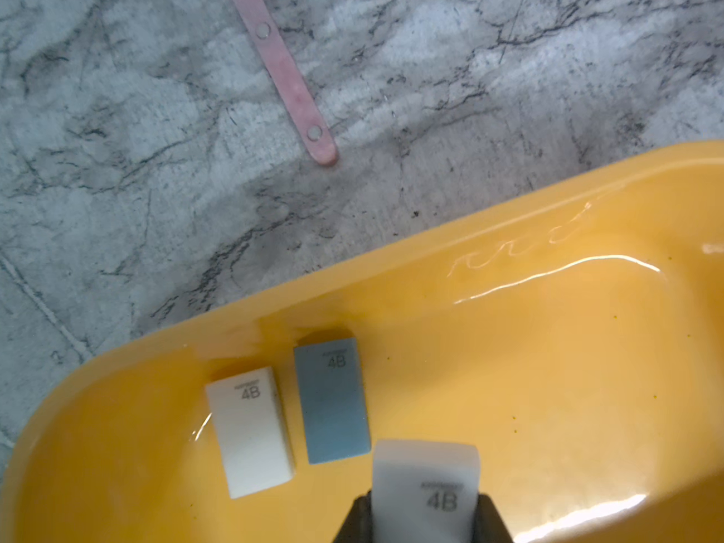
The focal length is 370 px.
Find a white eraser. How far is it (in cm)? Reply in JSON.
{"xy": [419, 538], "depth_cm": 7.8}
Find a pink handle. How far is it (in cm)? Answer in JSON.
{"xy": [285, 69], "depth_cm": 15.0}
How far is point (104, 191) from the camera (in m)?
0.163
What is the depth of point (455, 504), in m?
0.078
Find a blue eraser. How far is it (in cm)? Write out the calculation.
Location: (333, 404)
Edges: (300, 405), (364, 396)
Span in the image = √((364 - 300)² + (405 - 396)²) = 65 px
Real span ≈ 2.5 cm
Depth = focal length × real span / span in the image = 370 × 2.5 / 65 = 14.2 cm
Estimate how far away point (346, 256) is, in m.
0.158
